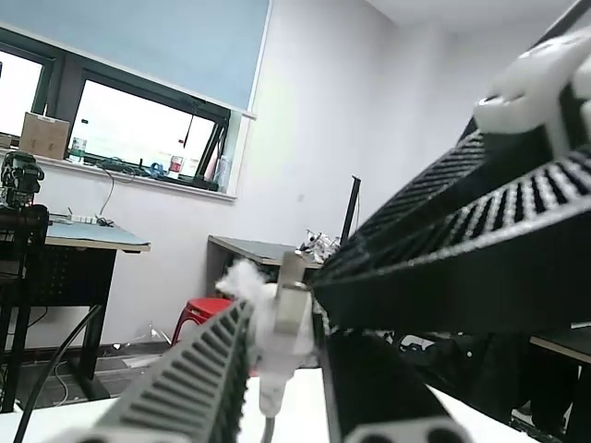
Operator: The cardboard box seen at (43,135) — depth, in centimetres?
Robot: 177.4cm
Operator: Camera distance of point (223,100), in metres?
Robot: 2.233m
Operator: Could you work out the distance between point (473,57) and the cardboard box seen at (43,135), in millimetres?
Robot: 2474mm
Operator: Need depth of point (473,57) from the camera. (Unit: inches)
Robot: 105.3in
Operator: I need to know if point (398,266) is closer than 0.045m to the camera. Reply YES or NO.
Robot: NO
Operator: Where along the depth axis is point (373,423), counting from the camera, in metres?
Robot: 0.082m
